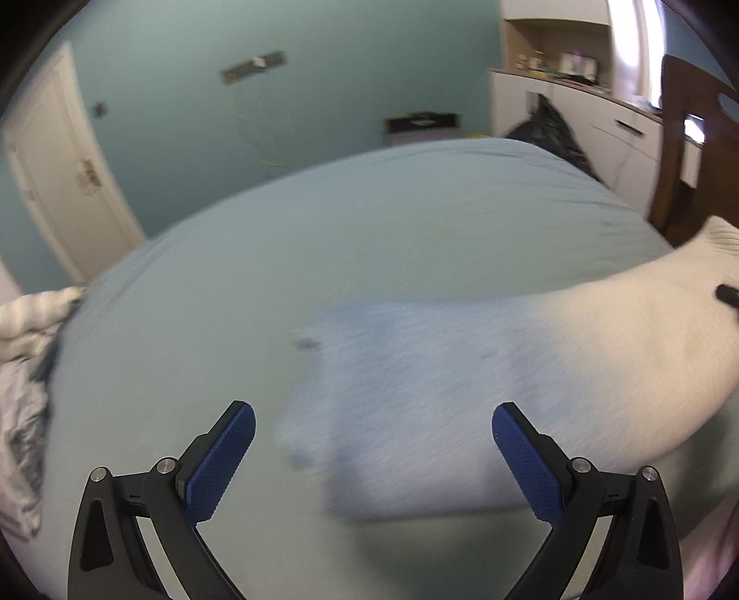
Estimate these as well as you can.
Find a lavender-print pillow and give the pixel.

I can't spot any lavender-print pillow.

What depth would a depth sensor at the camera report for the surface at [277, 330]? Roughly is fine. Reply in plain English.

It's roughly 22 cm from the lens.

